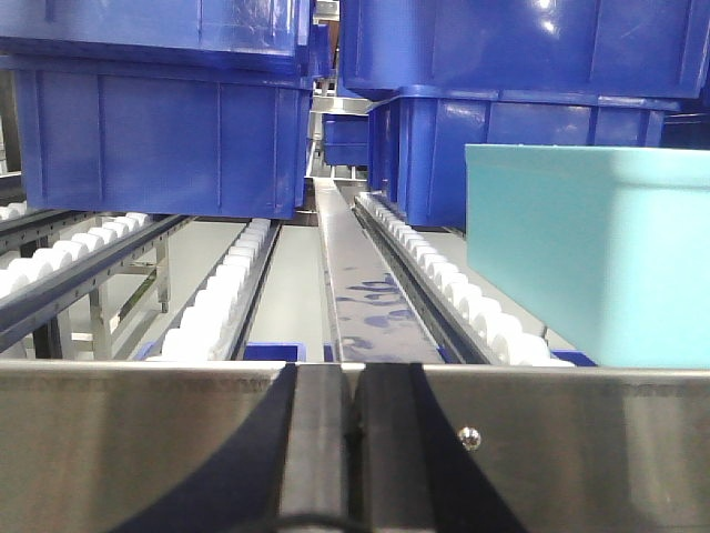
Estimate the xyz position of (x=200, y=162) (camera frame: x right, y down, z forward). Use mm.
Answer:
(-168, -96, 660)

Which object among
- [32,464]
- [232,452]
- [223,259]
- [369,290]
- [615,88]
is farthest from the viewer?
[615,88]

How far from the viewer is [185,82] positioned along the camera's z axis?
2.066 feet

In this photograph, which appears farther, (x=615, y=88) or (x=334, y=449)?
(x=615, y=88)

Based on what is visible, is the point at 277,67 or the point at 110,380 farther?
the point at 277,67

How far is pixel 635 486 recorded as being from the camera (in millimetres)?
196

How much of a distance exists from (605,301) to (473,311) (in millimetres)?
121

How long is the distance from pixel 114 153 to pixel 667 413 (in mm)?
606

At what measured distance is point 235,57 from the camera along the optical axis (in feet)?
1.878

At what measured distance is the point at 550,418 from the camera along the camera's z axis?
194mm

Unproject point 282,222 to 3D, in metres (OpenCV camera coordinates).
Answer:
(-0.079, -0.027, 0.742)

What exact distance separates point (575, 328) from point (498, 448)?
116 mm

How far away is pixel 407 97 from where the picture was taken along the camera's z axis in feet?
2.141

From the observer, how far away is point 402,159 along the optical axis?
70.5 cm

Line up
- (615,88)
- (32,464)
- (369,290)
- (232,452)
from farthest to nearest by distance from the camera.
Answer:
(615,88) → (369,290) → (32,464) → (232,452)

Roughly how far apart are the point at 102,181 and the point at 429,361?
539 millimetres

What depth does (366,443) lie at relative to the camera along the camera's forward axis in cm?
8.6

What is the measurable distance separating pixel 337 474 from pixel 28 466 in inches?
5.90

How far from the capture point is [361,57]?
0.702m

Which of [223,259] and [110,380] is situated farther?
[223,259]

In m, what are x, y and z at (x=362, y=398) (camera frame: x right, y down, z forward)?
(0.004, 0.028, 0.099)

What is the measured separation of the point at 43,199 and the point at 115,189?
8.2 centimetres

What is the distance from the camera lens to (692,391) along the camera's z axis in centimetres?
20.3
